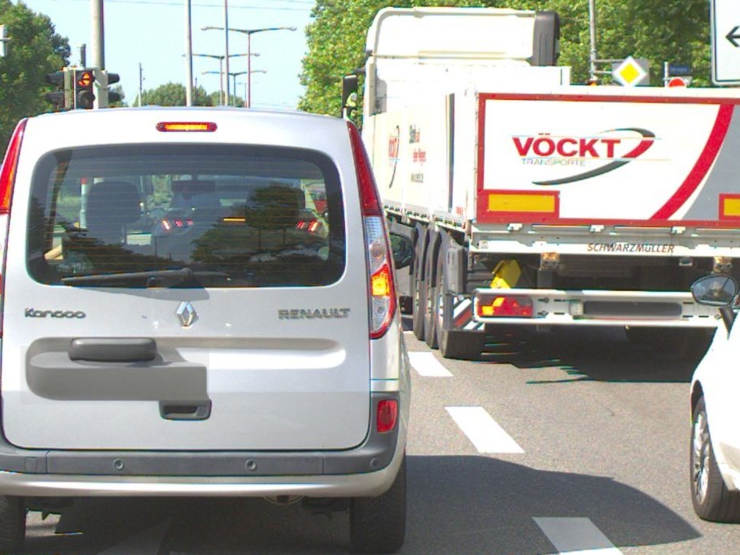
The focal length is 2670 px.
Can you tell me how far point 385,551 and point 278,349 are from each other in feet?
3.25

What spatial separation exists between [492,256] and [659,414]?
436 centimetres

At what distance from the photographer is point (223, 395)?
9.93m

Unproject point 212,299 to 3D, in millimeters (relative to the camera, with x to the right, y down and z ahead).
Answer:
(-583, 82, 9895)

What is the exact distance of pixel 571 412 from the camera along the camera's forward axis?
17.7 meters

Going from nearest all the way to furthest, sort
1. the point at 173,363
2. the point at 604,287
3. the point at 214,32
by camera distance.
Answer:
1. the point at 173,363
2. the point at 604,287
3. the point at 214,32

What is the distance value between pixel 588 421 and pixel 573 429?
682 millimetres

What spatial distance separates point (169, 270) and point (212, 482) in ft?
2.72

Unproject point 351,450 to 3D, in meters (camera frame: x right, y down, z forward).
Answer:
(-0.07, 0.64, 10.01)

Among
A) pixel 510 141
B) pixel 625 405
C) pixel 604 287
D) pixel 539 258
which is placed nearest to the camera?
pixel 625 405

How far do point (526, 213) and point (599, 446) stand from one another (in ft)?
15.6

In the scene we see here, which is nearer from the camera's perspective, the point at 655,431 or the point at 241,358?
the point at 241,358

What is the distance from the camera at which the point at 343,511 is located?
33.5 feet

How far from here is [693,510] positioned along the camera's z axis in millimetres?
12586

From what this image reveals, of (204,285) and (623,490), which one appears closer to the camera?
(204,285)

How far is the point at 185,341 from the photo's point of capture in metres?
9.95

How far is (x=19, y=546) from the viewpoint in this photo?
10.3 m

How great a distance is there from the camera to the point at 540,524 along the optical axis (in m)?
11.8

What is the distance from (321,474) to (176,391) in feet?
2.14

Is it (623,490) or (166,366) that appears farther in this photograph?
(623,490)

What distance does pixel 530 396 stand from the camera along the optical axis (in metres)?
18.9

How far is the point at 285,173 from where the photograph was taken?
12061mm

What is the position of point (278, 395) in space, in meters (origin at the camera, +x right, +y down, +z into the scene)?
(-0.34, 0.43, 9.96)
